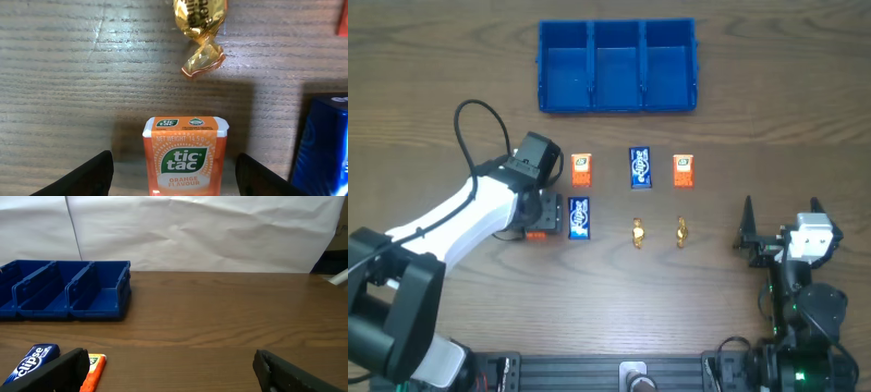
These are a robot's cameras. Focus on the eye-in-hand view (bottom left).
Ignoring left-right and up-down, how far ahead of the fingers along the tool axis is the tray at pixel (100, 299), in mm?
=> 313mm.
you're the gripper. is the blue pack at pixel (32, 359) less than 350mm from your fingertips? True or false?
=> True.
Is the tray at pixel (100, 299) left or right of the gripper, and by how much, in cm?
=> 18.8cm left.
